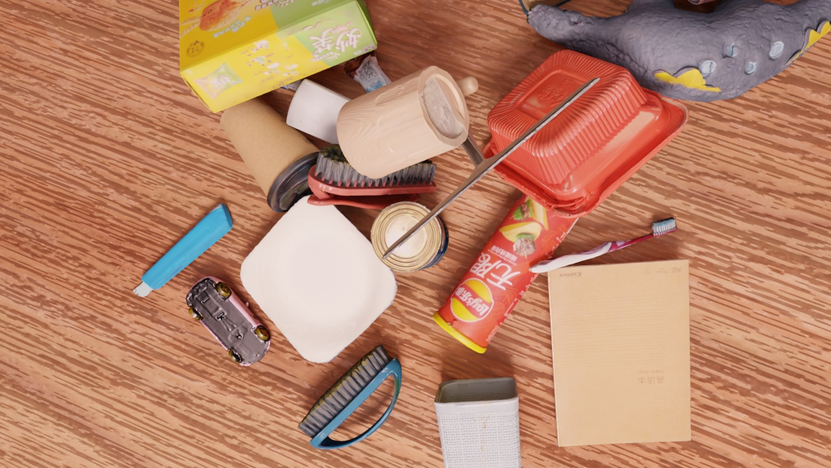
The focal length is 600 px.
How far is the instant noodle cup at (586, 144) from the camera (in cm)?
61.1
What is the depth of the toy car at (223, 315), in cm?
73.3
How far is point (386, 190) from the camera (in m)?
0.635
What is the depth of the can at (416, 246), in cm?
66.5
